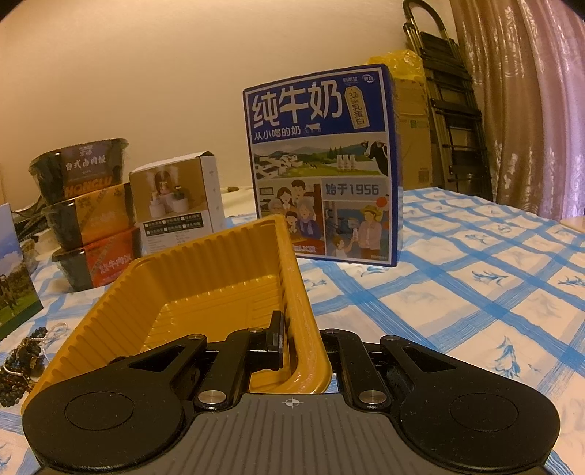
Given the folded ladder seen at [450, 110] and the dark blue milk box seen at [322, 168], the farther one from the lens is the folded ladder.
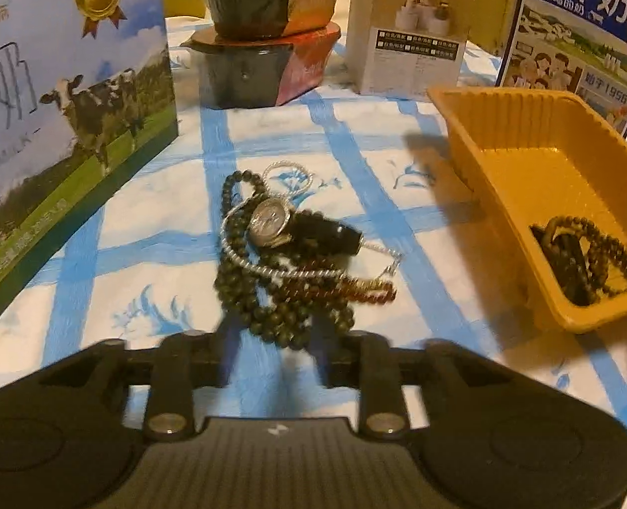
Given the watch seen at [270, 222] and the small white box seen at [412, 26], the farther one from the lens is the small white box.
